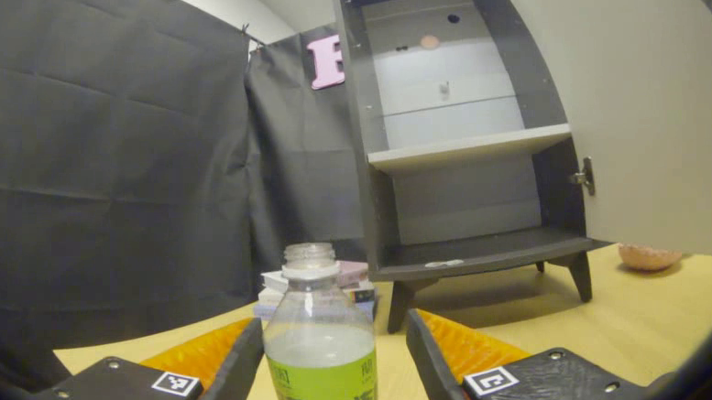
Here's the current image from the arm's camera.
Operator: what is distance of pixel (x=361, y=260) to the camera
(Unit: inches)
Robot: 41.8
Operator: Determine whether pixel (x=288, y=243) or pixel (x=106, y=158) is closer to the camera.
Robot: pixel (x=106, y=158)
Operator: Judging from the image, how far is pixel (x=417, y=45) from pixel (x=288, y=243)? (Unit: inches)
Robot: 37.4
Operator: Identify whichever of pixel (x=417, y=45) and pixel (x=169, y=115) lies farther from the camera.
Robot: pixel (x=169, y=115)
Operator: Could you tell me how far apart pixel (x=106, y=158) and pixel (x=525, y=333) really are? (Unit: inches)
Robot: 48.7
